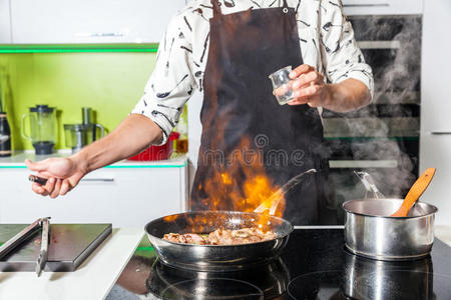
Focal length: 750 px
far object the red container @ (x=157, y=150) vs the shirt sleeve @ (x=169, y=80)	The red container
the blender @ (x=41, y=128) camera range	2.79 metres
